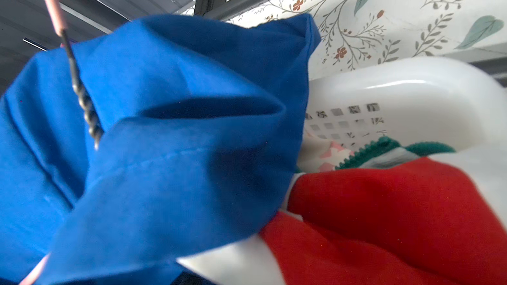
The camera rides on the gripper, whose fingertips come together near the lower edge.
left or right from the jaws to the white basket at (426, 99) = right
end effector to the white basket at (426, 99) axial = 4.2 cm
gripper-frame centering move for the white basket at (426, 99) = 6.7 cm right / 6.3 cm up
